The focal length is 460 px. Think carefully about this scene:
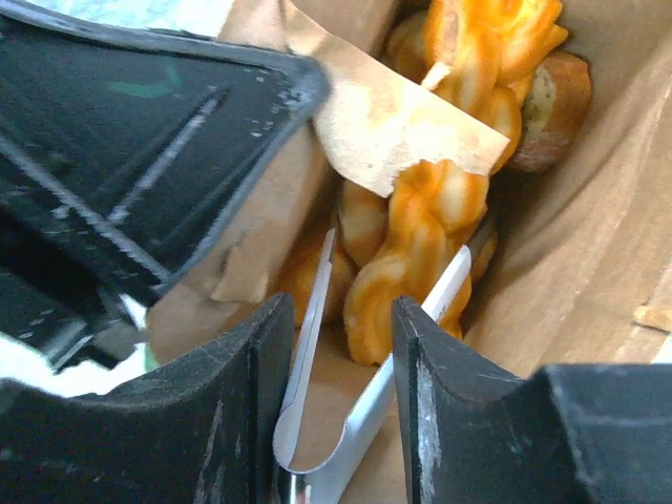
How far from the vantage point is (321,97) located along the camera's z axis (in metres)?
0.143

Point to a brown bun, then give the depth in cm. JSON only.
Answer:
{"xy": [551, 110], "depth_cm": 22.5}

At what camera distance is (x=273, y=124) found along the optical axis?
13.3 cm

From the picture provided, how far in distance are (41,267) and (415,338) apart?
0.079m

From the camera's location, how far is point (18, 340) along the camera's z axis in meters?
0.090

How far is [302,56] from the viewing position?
0.136m

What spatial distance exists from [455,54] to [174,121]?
0.445 feet

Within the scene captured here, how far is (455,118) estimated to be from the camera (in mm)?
155

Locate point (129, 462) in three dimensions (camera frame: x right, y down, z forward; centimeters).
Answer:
(-2.4, 2.4, 5.3)

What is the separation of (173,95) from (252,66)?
0.94 inches

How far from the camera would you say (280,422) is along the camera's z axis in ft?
0.414

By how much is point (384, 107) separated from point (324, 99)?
0.021 metres

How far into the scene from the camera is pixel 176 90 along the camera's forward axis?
114 mm

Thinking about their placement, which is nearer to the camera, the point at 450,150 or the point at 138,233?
the point at 138,233

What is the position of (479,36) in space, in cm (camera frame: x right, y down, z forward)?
(6.4, -9.6, 19.8)

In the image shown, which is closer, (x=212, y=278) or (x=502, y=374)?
(x=502, y=374)

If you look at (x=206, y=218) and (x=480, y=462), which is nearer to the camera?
(x=480, y=462)

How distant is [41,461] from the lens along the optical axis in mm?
40
